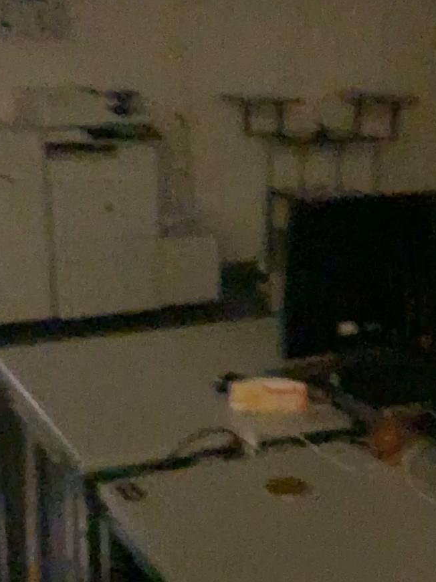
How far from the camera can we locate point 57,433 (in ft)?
7.80

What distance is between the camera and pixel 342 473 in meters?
2.00

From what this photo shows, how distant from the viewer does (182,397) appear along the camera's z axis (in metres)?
2.41

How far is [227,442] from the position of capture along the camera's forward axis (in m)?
2.17

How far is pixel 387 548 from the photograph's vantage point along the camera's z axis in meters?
1.71

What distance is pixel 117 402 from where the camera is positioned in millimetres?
2428
